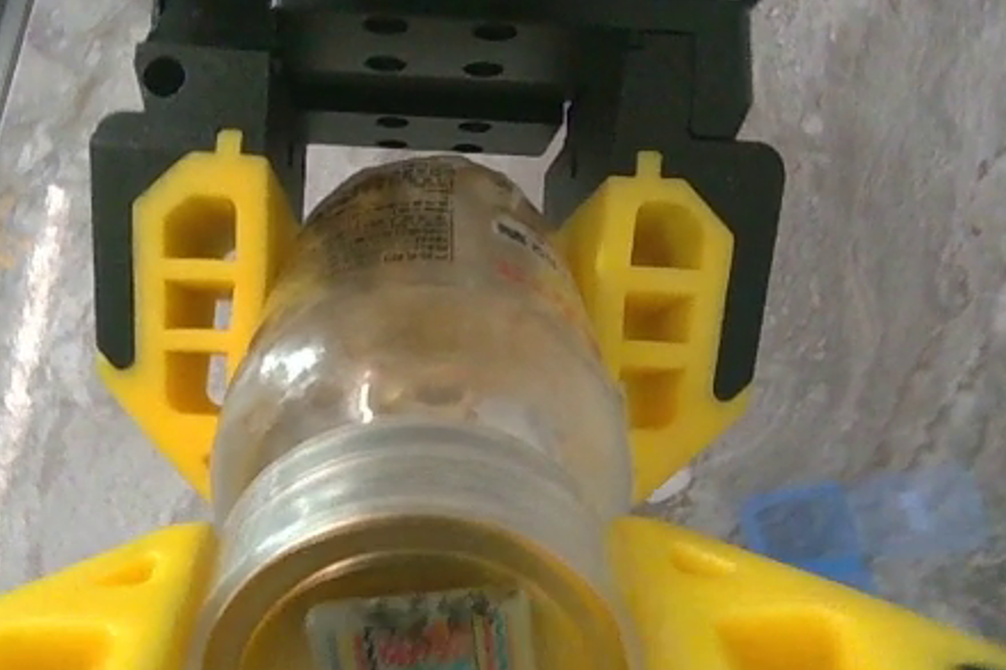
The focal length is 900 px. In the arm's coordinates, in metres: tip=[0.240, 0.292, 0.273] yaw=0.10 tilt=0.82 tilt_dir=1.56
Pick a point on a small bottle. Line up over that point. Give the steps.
Small bottle: pixel (421, 463)
Spot straight below the gripper: (411, 572)
Offset right in the image ≈ 0.000 m
Offset up in the image ≈ 0.010 m
Image right, in the arm's axes = (cos(yaw), sin(yaw)) = (cos(0.10), sin(0.10)) = (0.995, 0.100)
Image up, in the arm's axes = (-sin(yaw), cos(yaw)) = (-0.100, 0.995)
Move = offset right × image right + offset up × image up = 0.000 × (0.995, 0.100) + 0.010 × (-0.100, 0.995) = (-0.001, 0.010) m
Goal = tip + move = (0.240, 0.292) + (-0.001, 0.010) = (0.239, 0.302) m
Distance to move = √((-0.001)² + 0.010²) = 0.010 m
Already lined up (within 0.02 m)? 0.010 < 0.02, so yes
